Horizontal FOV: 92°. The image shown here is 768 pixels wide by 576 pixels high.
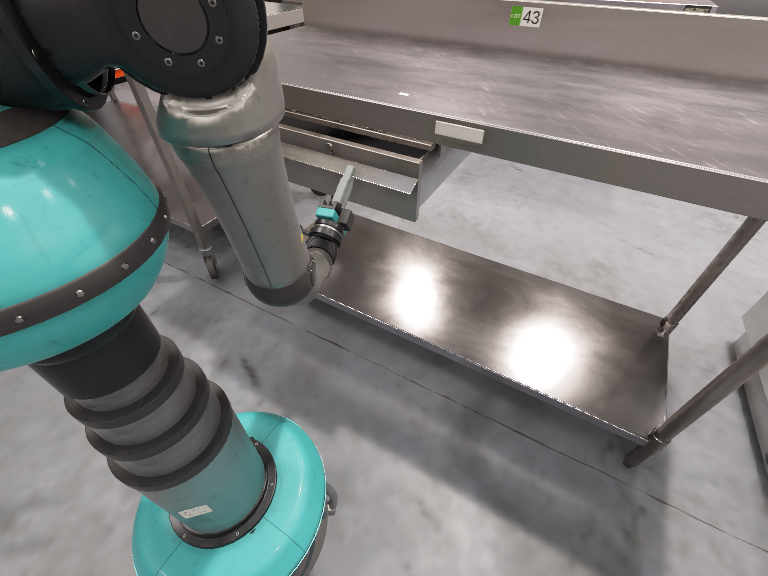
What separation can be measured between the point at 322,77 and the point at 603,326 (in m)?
1.180

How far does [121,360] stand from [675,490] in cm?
140.3

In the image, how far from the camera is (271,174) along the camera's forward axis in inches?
12.50

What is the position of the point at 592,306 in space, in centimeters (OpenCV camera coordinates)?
(76.2, 6.8, 134.8)

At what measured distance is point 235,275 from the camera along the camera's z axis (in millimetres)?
1715

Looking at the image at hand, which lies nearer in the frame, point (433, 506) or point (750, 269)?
point (433, 506)

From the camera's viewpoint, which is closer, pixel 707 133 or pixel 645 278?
pixel 707 133

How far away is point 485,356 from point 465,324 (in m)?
0.141

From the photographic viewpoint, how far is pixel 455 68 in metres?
0.952

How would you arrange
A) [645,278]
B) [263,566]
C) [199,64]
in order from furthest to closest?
[645,278] > [263,566] > [199,64]

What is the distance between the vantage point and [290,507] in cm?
67.9

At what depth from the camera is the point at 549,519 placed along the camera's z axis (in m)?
1.013

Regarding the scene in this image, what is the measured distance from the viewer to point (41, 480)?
1079mm

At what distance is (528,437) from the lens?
1.175 meters

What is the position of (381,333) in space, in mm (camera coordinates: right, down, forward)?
(-10, 182, 1473)

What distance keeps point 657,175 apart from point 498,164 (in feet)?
6.783

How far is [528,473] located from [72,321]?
3.896 ft

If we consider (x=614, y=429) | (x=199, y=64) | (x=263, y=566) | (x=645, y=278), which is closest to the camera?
(x=199, y=64)

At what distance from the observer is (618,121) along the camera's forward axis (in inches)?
27.39

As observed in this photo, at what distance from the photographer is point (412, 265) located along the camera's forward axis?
1.508 metres

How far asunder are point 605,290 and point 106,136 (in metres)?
1.831

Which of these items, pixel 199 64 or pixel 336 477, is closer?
pixel 199 64

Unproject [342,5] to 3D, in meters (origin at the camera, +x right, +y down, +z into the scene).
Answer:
(-0.140, -0.953, 1.245)
